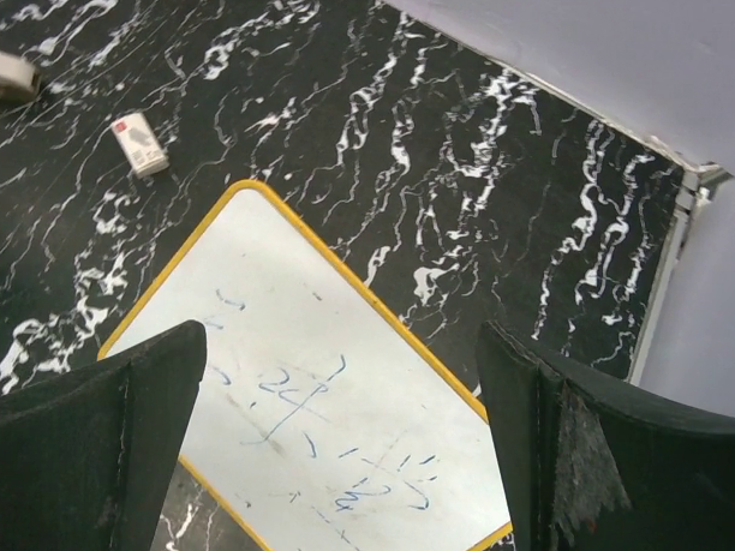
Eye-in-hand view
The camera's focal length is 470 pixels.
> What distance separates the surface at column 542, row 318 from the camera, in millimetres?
488 millimetres
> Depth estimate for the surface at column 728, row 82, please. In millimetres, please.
484 millimetres
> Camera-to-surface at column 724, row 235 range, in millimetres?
537 millimetres
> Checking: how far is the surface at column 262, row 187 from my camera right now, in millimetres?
316 millimetres
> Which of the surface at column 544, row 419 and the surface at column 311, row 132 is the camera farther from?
the surface at column 311, row 132
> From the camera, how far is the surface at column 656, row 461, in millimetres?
61 millimetres
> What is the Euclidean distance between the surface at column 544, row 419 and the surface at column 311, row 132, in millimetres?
445 millimetres
